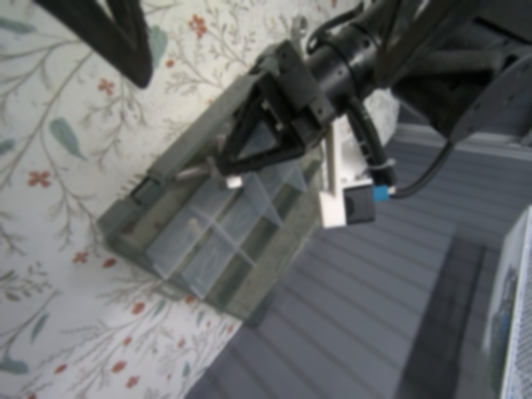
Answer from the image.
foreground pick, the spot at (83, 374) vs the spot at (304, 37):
the spot at (83, 374)
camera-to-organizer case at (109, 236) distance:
181 mm
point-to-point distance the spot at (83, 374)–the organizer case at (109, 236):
180 mm
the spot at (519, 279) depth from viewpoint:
333 mm
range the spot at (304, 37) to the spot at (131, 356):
492 mm
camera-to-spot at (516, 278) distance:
341 mm
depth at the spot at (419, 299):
464 mm
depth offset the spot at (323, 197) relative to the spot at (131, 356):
-85 mm
